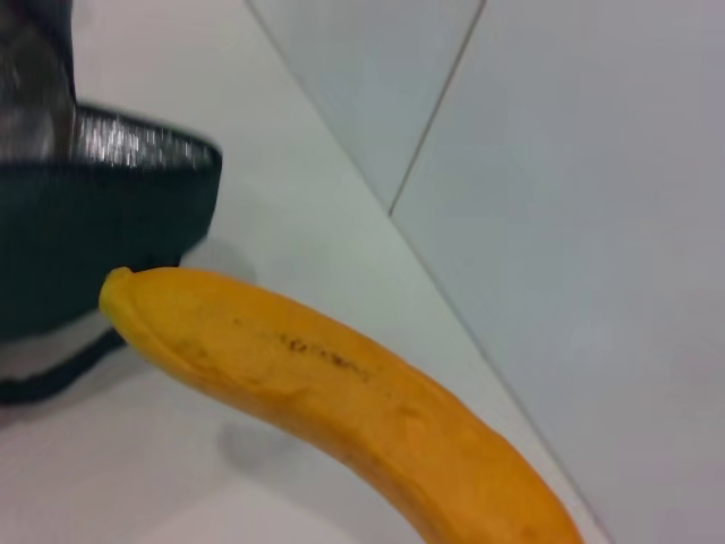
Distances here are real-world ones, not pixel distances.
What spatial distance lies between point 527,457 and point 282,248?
240 millimetres

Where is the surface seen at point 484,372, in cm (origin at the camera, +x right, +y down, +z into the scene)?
(8.7, 7.5, 52.6)

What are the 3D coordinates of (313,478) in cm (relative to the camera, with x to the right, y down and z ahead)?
(-3.6, 12.8, 43.0)

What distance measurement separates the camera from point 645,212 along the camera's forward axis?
1.244 ft

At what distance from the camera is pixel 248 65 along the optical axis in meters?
0.668

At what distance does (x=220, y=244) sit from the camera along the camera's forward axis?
52.1 cm

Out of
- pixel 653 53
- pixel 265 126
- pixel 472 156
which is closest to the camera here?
pixel 653 53

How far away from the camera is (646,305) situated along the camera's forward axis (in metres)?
0.395

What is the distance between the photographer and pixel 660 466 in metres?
0.417

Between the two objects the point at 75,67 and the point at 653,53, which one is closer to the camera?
the point at 653,53

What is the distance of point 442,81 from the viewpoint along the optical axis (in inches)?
19.08

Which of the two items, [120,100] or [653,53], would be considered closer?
[653,53]

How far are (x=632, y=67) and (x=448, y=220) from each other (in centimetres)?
19.2

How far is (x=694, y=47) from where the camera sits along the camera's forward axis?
1.085 feet

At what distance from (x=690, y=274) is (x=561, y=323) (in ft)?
0.338

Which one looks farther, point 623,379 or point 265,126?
point 265,126

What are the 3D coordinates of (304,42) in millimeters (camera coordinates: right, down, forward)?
(-60, -209, 623)

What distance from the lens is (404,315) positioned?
536 mm

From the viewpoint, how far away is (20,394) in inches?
15.70

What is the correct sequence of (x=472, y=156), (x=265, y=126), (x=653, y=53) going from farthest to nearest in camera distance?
(x=265, y=126), (x=472, y=156), (x=653, y=53)

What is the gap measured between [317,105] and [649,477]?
1.376ft

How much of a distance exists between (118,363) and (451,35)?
30.6cm
